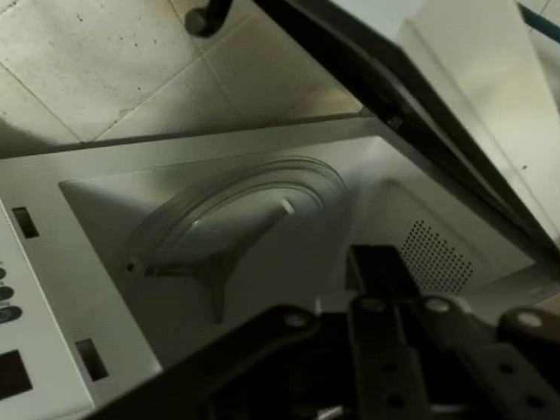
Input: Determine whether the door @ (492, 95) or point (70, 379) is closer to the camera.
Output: The door @ (492, 95).
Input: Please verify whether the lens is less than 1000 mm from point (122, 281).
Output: Yes.
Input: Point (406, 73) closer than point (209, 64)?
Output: Yes.
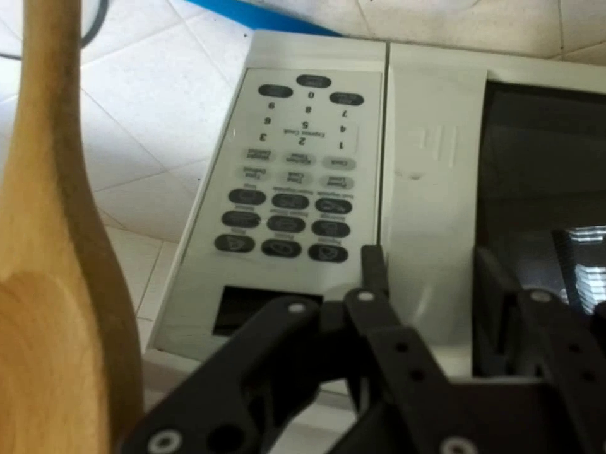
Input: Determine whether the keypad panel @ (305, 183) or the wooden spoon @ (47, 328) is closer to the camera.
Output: The wooden spoon.
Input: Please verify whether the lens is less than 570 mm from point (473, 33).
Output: Yes.
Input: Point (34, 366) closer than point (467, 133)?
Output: Yes.
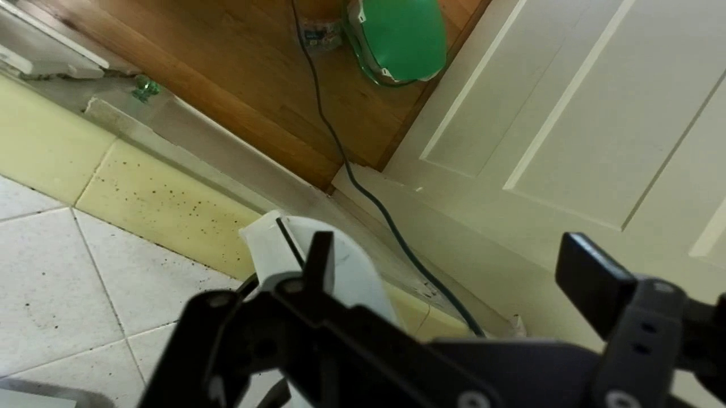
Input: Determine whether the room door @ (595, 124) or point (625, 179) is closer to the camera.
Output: Point (625, 179).
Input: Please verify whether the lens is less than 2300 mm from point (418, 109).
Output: Yes.
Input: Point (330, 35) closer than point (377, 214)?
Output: No.
